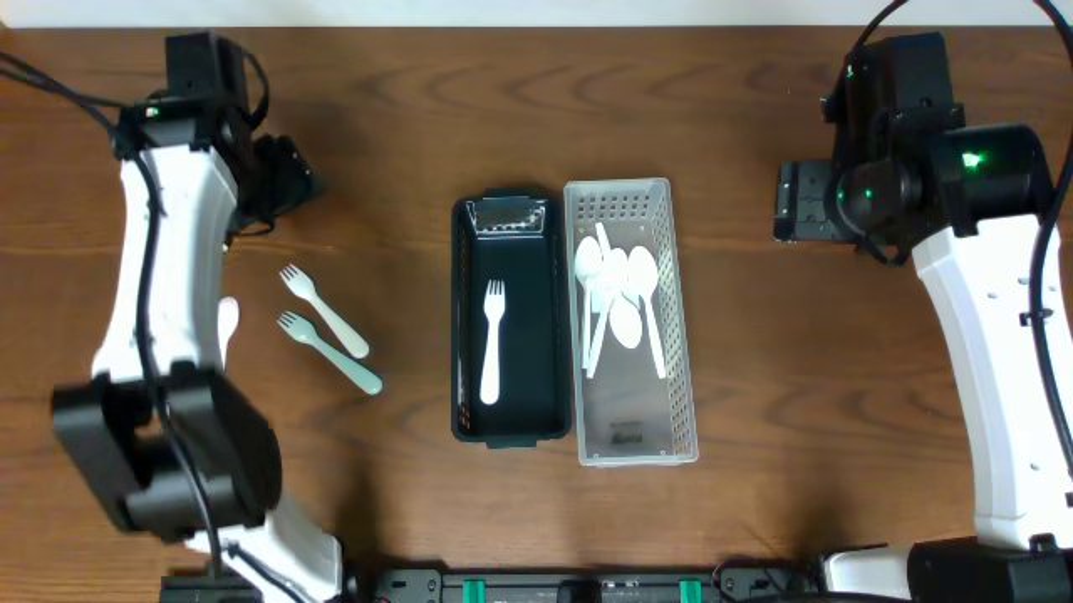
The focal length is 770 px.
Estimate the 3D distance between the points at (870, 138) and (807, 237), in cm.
11.1
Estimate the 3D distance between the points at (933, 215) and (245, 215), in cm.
56.9
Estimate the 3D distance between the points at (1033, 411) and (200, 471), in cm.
46.8
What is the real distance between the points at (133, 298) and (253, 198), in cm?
23.2
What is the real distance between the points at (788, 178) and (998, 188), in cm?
21.8
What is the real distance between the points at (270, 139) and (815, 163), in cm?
49.6
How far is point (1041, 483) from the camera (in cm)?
39.8
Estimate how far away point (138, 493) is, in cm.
45.6
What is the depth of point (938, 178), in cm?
43.3
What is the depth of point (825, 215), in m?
0.620
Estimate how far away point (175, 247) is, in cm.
48.8
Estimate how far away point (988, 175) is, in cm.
43.4
